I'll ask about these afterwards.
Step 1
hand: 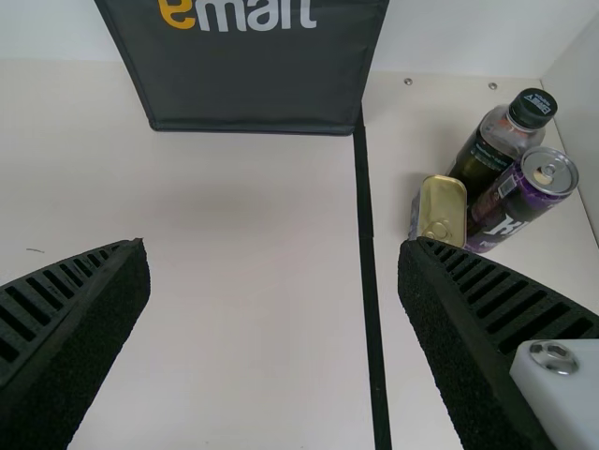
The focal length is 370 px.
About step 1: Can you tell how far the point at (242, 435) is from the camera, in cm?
37.2 centimetres.
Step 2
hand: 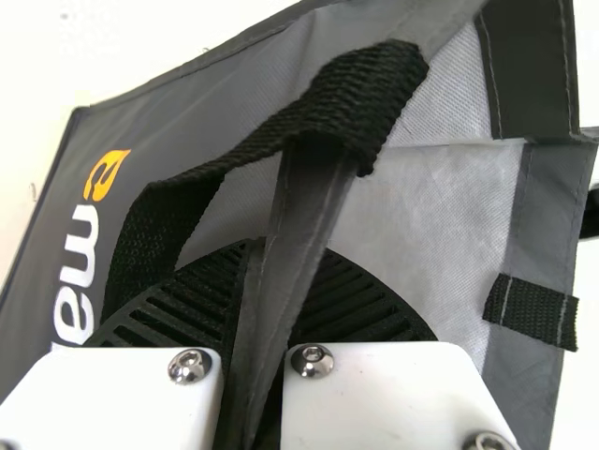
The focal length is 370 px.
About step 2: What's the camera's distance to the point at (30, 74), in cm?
44.2 centimetres.
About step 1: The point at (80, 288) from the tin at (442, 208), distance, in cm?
42.2 centimetres.
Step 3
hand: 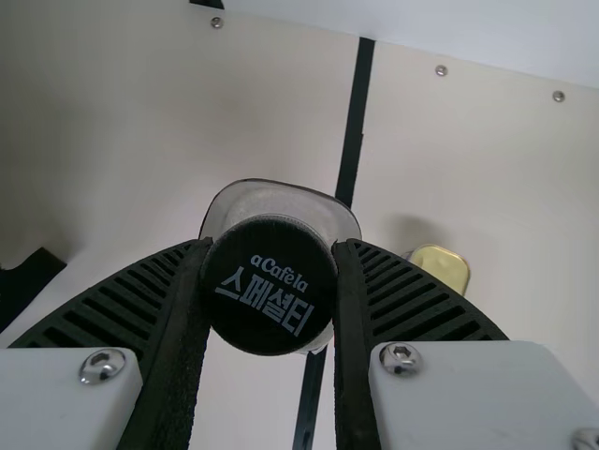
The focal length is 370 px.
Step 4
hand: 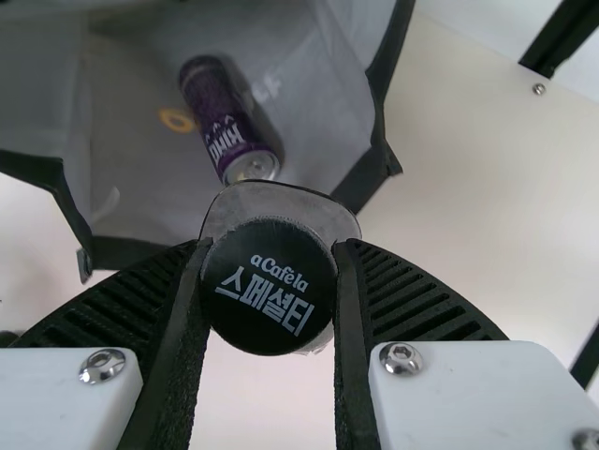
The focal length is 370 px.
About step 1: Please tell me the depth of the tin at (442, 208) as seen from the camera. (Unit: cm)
44.3 centimetres.
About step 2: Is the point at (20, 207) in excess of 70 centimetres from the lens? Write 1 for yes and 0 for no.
0
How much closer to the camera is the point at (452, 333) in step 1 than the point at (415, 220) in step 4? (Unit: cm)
30.4 centimetres.
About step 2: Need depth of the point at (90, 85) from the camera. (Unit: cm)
47.9 centimetres.
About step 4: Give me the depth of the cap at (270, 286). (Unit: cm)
9.7 centimetres.
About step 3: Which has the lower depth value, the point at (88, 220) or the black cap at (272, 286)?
The black cap at (272, 286).
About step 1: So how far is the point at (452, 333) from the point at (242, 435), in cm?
36.2 centimetres.
